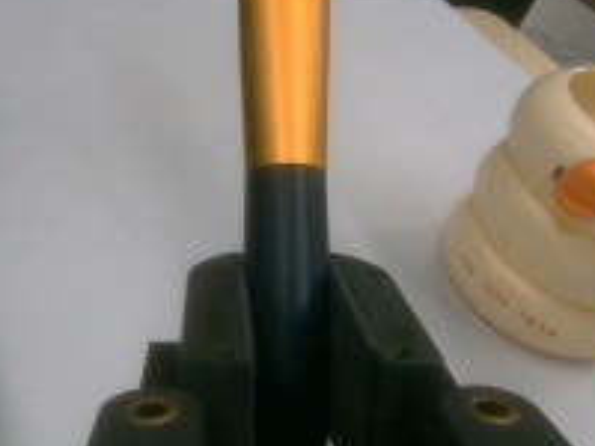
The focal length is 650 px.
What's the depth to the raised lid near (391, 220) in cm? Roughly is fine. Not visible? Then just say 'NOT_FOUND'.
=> NOT_FOUND
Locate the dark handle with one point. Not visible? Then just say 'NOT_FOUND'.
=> (290, 355)
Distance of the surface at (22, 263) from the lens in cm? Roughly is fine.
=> About 25 cm.
